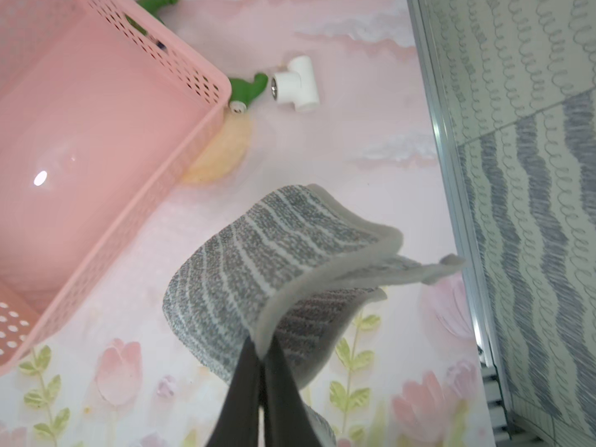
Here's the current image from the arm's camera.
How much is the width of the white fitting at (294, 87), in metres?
Approx. 0.059 m.
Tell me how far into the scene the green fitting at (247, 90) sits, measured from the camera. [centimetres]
Approx. 38.6 cm.
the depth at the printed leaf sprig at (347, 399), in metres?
Approx. 0.350 m.
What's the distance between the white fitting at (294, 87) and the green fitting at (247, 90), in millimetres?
Approx. 64 mm.
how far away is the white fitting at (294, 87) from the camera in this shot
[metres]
Approx. 0.378 m.
